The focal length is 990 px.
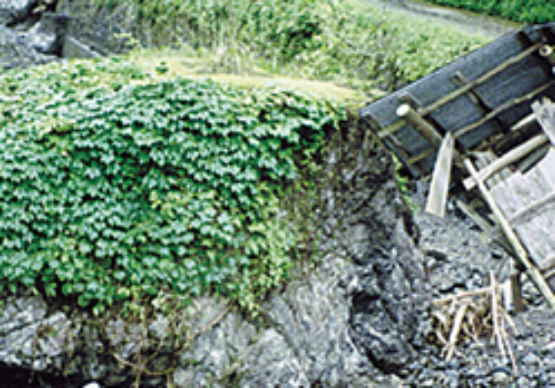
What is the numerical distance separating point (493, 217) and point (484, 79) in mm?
1257

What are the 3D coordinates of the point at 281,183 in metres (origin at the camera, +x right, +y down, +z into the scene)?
(0.05, -0.11, 11.36)

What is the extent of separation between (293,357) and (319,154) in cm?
238

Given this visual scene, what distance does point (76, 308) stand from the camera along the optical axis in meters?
10.7

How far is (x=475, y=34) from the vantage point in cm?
2016

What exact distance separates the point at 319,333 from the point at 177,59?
3.97 meters

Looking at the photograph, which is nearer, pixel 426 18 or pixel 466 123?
pixel 466 123

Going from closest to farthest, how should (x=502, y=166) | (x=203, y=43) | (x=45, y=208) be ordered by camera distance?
(x=502, y=166), (x=45, y=208), (x=203, y=43)

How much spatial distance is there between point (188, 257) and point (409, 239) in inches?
133

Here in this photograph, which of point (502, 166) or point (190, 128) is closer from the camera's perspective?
point (502, 166)

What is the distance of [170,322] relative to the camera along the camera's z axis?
10738mm

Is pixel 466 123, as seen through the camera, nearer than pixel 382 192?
Yes

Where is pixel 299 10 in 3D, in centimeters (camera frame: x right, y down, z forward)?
(40, -328, 1782)

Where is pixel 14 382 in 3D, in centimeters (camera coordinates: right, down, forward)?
(-286, 205, 1080)

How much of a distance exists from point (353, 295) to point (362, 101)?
7.79ft

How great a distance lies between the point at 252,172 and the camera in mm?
11011

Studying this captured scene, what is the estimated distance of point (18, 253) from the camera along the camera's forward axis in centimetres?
1059

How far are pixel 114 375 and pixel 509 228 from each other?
15.3 ft

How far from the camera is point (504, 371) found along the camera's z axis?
11.8 m

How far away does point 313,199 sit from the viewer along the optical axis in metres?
11.6

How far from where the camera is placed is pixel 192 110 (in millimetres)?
10975

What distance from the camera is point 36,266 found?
10.6 metres

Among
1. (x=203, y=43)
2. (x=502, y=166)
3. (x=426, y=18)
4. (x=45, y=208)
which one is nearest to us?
(x=502, y=166)
